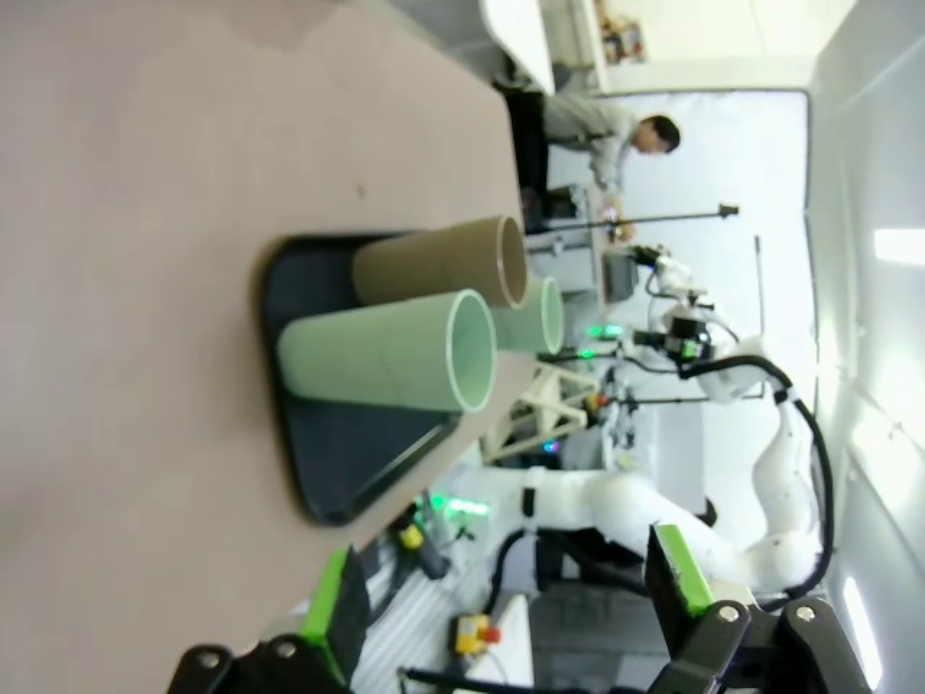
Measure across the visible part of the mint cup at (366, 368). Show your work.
Physical size ≈ 15.3 cm
Edges: (285, 382), (496, 346)
Size in pixels = √((496 − 285)² + (382 − 346)²) = 214 px
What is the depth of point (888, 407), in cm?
239.8
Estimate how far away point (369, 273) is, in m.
0.43
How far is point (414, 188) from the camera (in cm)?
58.9
